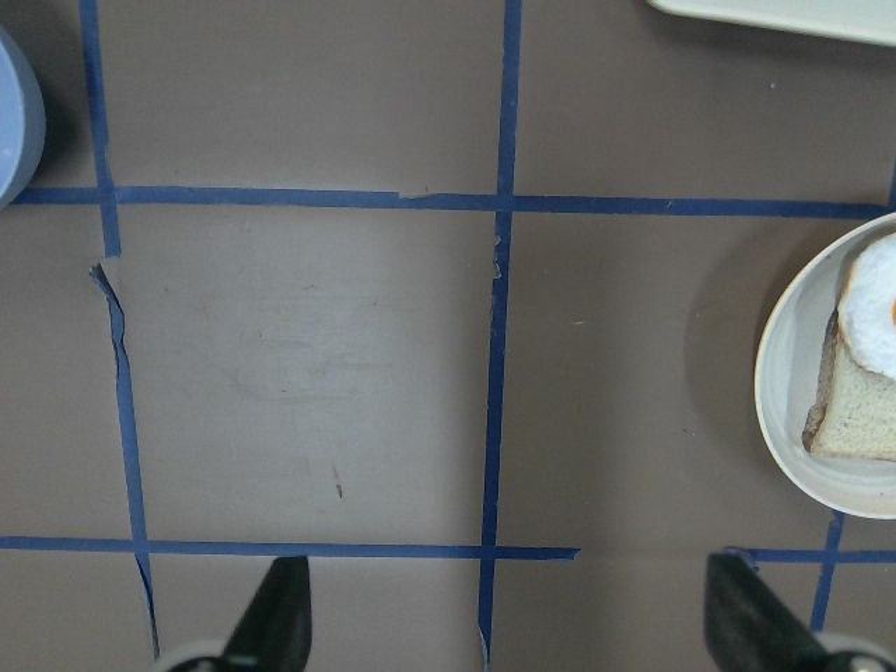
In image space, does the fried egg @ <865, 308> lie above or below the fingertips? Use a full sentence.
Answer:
In the shot, the fried egg @ <865, 308> is above the fingertips.
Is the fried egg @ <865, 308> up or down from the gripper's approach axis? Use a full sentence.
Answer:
For pointing at the fried egg @ <865, 308>, the required vertical shift in the gripper frame is up.
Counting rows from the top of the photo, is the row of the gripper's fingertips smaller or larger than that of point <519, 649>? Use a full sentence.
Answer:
The row number is smaller for the gripper's fingertips.
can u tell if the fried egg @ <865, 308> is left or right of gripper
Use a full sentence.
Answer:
To grasp the fried egg @ <865, 308>, the jaws have to slide right.
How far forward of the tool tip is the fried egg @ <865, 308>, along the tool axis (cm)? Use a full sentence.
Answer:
Only counting the approach direction, the fried egg @ <865, 308> is forward of the fingertip plane by 23.4 centimeters.
